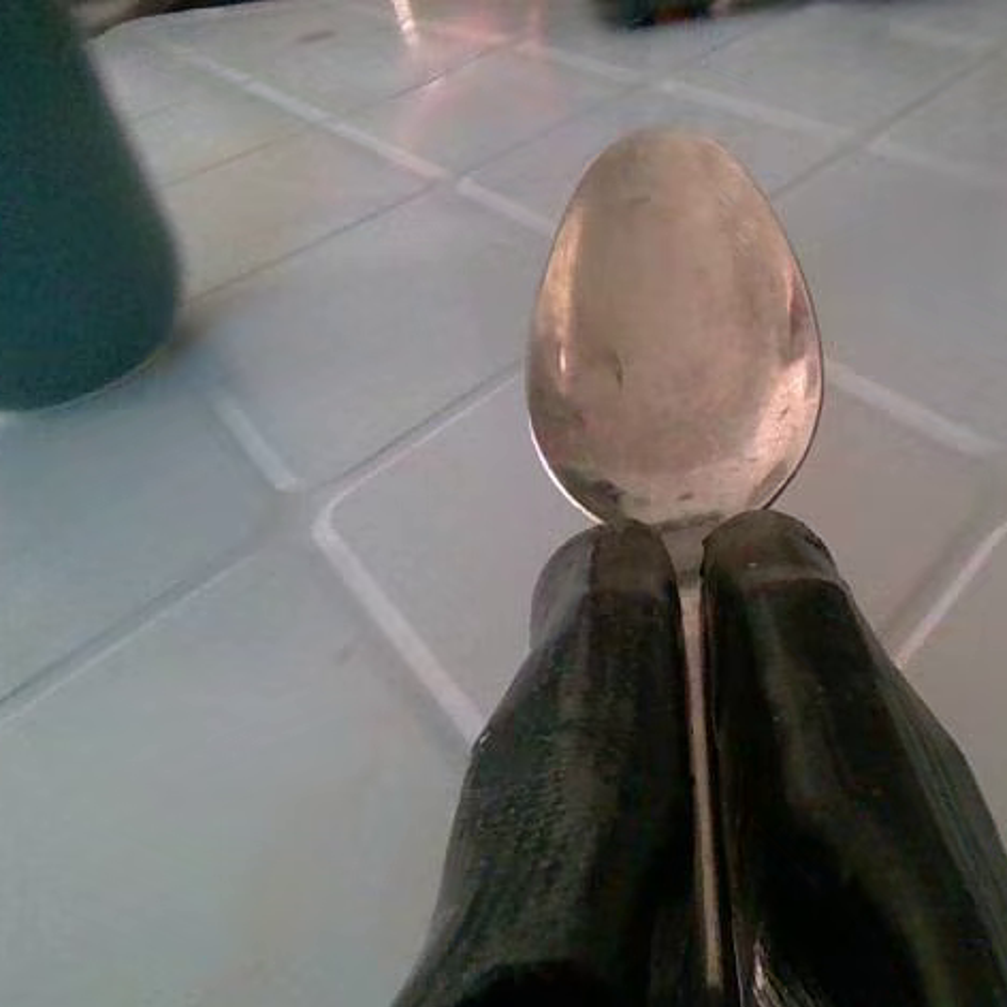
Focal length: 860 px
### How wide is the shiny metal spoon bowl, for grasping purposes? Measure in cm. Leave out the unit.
4.1

